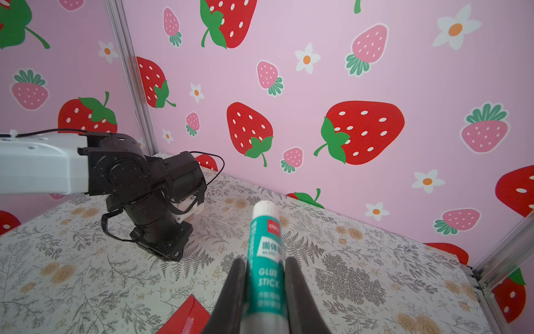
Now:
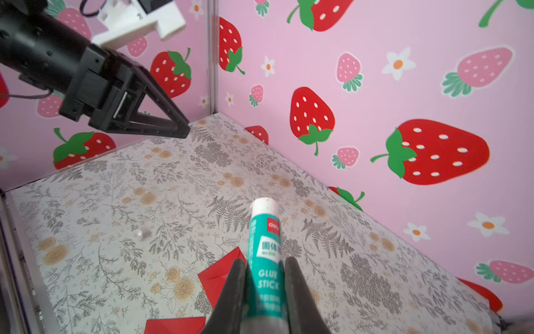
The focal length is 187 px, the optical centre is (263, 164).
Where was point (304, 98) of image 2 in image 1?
[239, 114]
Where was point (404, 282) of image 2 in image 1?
[380, 266]
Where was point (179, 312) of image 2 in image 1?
out of view
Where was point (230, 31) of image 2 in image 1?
[151, 67]
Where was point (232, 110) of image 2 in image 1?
[173, 146]
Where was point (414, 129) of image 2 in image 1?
[339, 114]
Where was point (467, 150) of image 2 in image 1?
[386, 119]
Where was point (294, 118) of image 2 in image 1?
[235, 135]
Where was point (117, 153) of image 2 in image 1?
[18, 230]
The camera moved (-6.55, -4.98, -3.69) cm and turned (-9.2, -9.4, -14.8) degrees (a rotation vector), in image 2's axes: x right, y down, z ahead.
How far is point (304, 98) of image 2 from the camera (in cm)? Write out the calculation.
Match in image 1: (239, 114)
Lens distortion: small, but non-square pixels can throw off triangulation
Depth by eye ≈ 60.6 cm
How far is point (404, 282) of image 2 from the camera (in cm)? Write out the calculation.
Match in image 1: (380, 266)
Lens distortion: small, but non-square pixels can throw off triangulation
Depth by eye ≈ 48.4 cm
